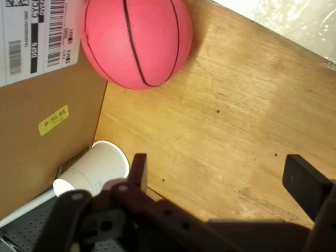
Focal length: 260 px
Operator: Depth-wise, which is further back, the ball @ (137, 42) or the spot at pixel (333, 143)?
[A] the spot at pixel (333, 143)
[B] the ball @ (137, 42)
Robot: A
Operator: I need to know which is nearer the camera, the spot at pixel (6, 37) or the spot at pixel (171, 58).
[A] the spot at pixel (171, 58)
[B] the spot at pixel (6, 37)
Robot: B
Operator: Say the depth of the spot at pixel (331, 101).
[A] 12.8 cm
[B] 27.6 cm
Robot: B
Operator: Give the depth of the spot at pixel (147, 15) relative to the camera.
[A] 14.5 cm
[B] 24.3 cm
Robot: B
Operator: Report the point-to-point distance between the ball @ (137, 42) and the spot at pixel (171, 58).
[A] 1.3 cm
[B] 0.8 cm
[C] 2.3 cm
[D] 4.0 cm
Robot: D
